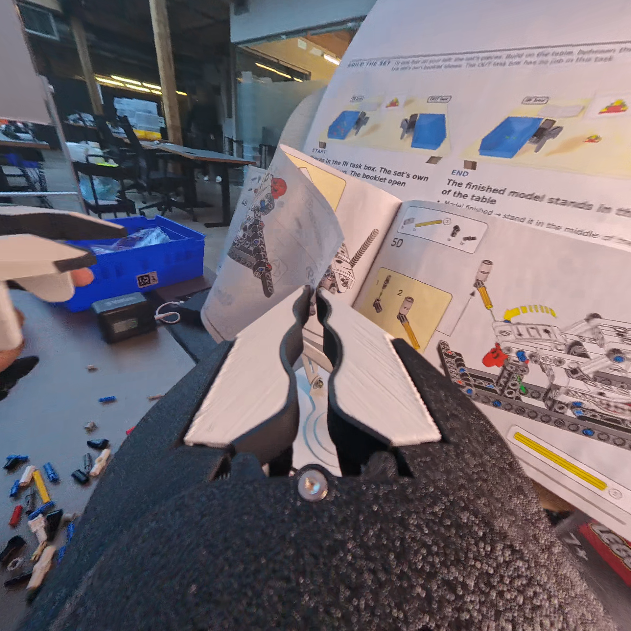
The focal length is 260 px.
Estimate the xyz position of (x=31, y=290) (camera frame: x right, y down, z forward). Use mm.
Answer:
(-183, -16, 171)

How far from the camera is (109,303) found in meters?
0.415

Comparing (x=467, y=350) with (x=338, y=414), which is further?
(x=467, y=350)

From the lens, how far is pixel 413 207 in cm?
18.4

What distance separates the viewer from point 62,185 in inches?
129.97

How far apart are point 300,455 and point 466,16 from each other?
417 millimetres

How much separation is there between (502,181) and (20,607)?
0.441 m

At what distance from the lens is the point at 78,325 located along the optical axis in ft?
1.476

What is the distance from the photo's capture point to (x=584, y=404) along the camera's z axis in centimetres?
13.5

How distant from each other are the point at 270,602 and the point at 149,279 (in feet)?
2.078

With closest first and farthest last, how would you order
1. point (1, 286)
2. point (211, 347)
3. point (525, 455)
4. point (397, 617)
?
point (397, 617) → point (1, 286) → point (525, 455) → point (211, 347)

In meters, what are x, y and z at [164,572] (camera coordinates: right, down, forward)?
(-0.023, 0.040, 0.041)

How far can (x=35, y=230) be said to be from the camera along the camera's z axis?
148 millimetres

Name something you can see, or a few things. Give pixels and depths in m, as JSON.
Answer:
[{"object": "blue box", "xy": [143, 259], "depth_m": 0.526}]

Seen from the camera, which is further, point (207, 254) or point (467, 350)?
point (207, 254)

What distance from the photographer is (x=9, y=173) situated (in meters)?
3.216

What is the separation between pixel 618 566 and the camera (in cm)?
16.4

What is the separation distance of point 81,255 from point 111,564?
0.135 metres
